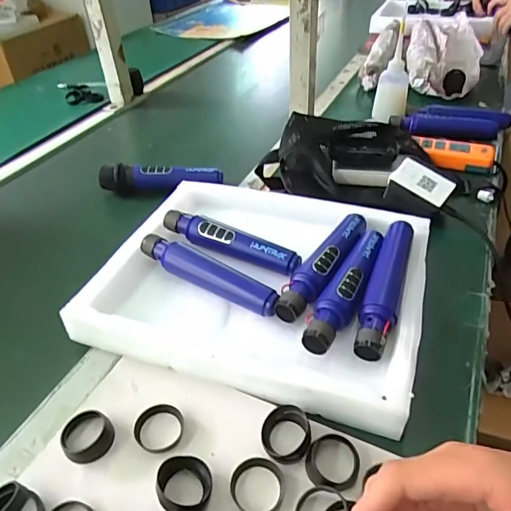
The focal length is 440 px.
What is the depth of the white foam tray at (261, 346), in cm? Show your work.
Endpoints: (61, 309), (409, 418)
Real span ≈ 43.1 cm
Apparent span = √((409 − 61)² + (418 − 309)²) = 365 px
Distance from the camera = focal length × real span / apparent span = 440 × 43.1 / 365 = 52.0 cm
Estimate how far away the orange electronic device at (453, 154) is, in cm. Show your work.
Endpoints: (414, 139), (495, 149)
Real span ≈ 13.5 cm
Apparent span = √((495 − 414)² + (149 − 139)²) = 82 px
Distance from the camera = focal length × real span / apparent span = 440 × 13.5 / 82 = 72.4 cm
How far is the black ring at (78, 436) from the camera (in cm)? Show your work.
Endpoints: (60, 437), (114, 437)
Real span ≈ 4.9 cm
Apparent span = 114 − 60 = 54 px
Distance from the camera = focal length × real span / apparent span = 440 × 4.9 / 54 = 39.9 cm
